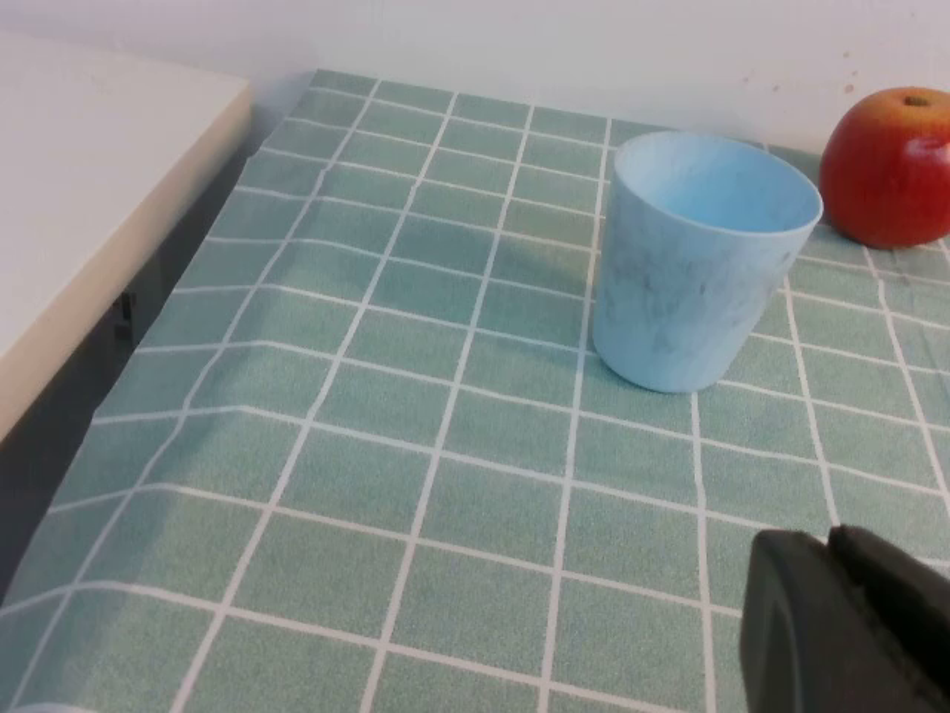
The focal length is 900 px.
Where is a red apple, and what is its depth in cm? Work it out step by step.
Location: (885, 162)
Endpoints: (884, 91), (884, 247)
Apparent size = 247 - 91 = 156 px
True size ~ 8.5 cm
Distance = focal length * true size / apparent size = 900 * 8.5 / 156 = 49.0 cm
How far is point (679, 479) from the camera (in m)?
0.357
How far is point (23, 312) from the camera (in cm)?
38.2
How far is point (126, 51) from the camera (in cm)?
62.7
